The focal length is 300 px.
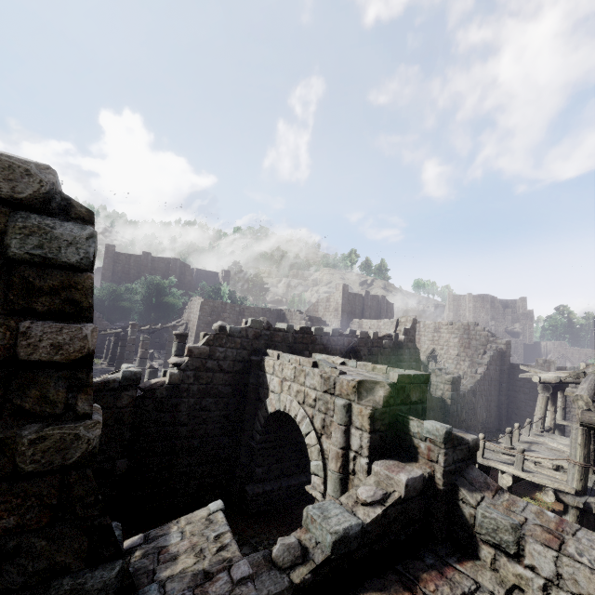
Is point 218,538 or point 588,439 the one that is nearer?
point 218,538

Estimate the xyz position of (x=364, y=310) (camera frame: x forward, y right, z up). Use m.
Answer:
(44.84, 10.16, -1.89)

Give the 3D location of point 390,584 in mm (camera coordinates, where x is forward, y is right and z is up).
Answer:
(4559, 1417, -4395)

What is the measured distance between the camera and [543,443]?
12.4 metres

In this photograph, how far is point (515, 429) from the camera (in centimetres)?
1230

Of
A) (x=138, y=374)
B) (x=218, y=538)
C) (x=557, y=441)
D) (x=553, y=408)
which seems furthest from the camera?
(x=553, y=408)

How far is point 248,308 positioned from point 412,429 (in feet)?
91.4

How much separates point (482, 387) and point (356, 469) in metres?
21.9

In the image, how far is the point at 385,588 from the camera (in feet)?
14.7

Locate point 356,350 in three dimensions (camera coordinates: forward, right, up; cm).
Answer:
(1430, 284, -253)

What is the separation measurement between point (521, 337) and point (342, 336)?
7888 centimetres

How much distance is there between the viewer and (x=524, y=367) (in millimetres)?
16000

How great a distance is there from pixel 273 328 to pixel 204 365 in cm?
289

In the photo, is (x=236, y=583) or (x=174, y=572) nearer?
(x=236, y=583)

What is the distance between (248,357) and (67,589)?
7.99 metres

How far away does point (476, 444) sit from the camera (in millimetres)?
6340

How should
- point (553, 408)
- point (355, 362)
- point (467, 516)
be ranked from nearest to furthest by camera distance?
point (467, 516), point (355, 362), point (553, 408)

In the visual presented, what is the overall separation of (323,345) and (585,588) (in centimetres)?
945

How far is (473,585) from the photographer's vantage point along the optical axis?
4.68 meters

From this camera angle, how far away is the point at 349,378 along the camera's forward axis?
270 inches

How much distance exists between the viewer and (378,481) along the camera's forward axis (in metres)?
5.73

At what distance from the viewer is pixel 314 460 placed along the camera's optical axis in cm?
729

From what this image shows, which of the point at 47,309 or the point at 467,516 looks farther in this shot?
the point at 467,516
